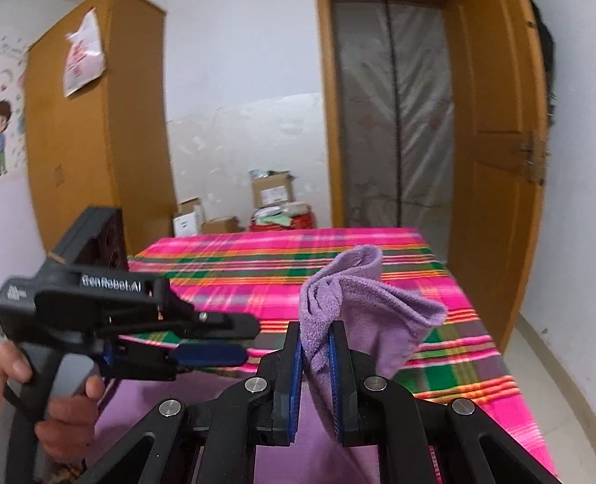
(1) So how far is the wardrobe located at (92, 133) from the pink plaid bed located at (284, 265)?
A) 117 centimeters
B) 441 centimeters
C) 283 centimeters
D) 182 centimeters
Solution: A
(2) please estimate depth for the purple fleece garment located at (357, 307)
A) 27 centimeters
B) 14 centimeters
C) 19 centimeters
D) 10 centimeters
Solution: B
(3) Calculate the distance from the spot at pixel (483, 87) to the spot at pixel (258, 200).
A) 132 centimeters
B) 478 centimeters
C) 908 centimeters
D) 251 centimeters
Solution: A
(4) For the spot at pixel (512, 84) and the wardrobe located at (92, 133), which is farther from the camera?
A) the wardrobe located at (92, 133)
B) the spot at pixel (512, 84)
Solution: A
